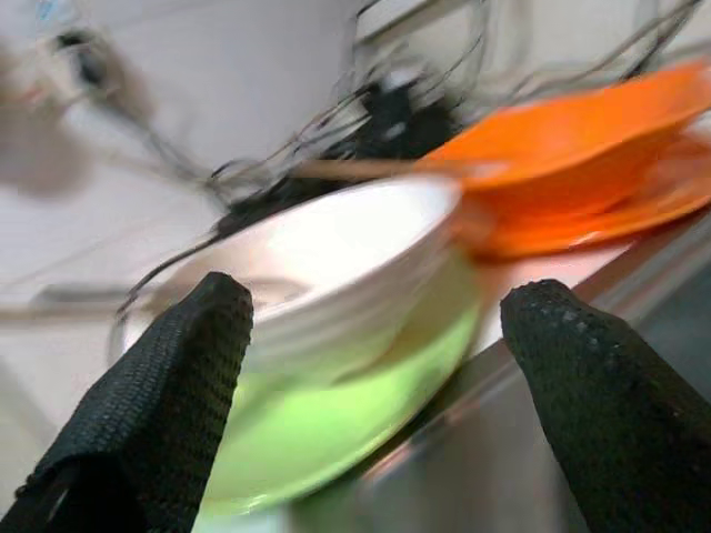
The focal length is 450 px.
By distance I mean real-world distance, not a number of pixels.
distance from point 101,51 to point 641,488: 30 in
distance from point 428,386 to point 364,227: 4 in
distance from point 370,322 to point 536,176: 5 in
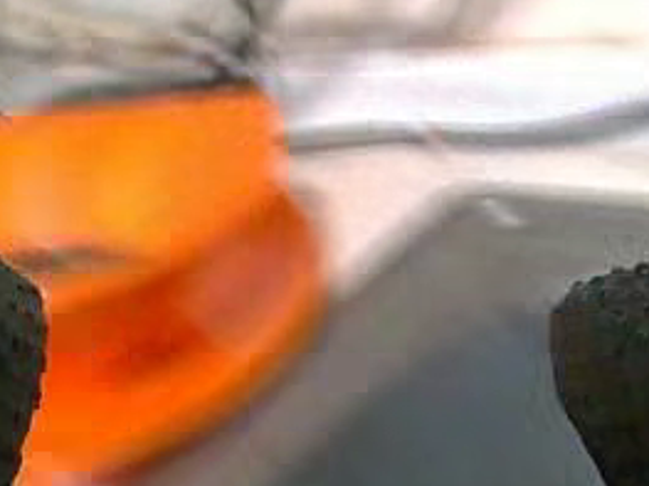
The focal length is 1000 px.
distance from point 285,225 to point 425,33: 7 in
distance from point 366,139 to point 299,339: 7 in
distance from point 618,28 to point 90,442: 11 in
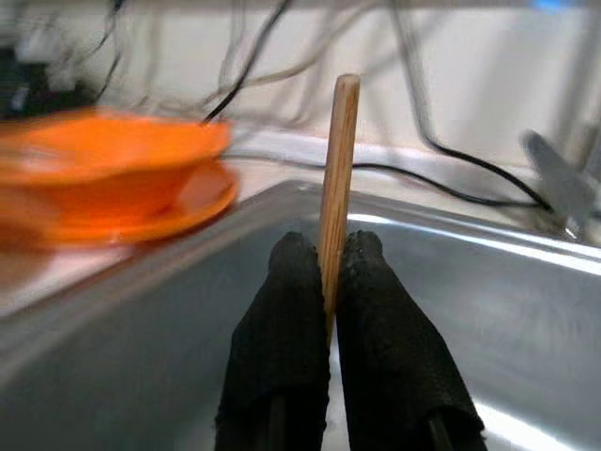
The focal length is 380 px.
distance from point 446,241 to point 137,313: 10 in
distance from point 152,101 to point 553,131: 21 in
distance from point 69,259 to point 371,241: 9 in
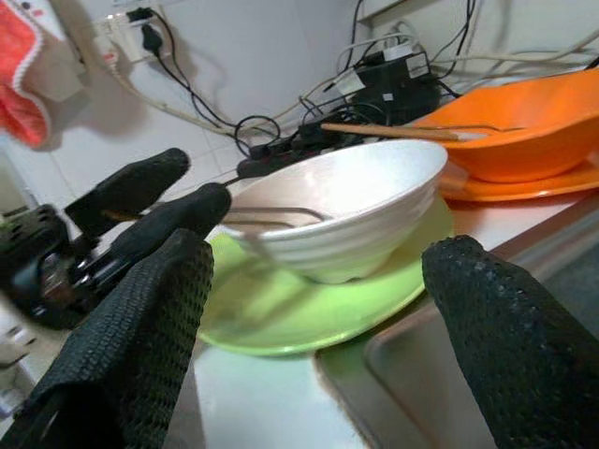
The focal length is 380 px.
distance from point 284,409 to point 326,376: 1 in
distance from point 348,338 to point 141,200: 6 in
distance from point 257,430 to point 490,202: 10 in
